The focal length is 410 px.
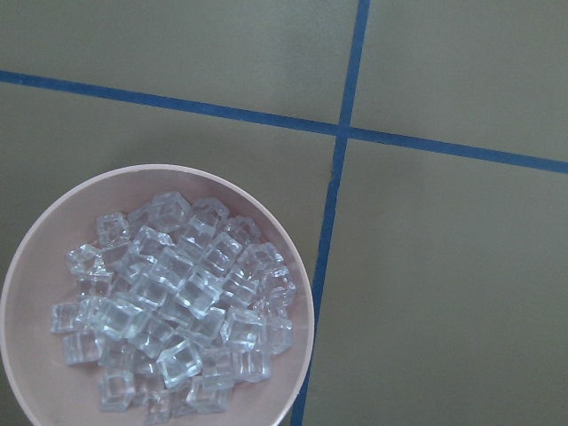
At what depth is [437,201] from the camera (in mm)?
361

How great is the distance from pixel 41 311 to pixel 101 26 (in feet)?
0.820

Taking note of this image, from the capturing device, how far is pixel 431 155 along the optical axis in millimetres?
363

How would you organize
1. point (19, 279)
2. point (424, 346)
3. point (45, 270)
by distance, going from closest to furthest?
point (19, 279), point (45, 270), point (424, 346)

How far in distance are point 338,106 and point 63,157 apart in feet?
0.813

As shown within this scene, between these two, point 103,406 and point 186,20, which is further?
point 186,20

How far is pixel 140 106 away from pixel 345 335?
27.1 centimetres

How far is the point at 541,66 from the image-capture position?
36.6 centimetres

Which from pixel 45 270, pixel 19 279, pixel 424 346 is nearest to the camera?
pixel 19 279

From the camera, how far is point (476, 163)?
363mm

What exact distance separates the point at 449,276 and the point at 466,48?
20.4cm

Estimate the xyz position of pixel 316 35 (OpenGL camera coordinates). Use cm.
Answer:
(2.8, 15.7, -36.7)

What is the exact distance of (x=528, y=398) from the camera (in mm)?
354

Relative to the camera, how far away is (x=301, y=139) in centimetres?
36.3

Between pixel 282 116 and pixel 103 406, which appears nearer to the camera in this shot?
pixel 103 406

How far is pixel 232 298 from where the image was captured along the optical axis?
305 millimetres

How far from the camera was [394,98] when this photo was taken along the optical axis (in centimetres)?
36.5

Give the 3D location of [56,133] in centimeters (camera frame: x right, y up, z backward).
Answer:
(-20.3, 6.9, -36.3)

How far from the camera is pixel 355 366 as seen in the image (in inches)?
13.98

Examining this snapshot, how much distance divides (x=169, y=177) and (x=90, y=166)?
0.405 feet

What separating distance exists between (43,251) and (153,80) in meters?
0.174

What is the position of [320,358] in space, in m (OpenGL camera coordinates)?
(0.031, -0.128, -0.355)

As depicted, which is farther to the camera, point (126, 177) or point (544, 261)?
point (544, 261)
